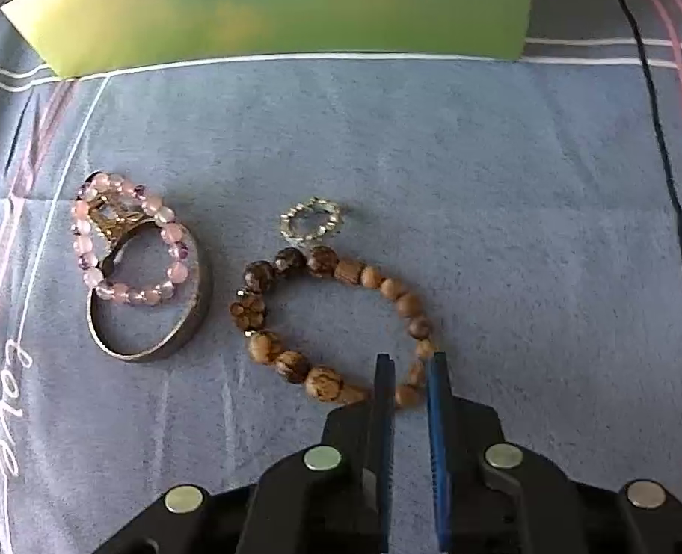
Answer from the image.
Okay, the surface at (472, 335) versus the surface at (295, 173): which one's closer to the camera? -> The surface at (472, 335).
how far away is the surface at (668, 389) from the camera in this shot -> 12.5 cm.
closer to camera: the surface at (470, 302) or the surface at (168, 64)? -> The surface at (470, 302).
distance from camera to the surface at (181, 262)? -> 17.4 cm.
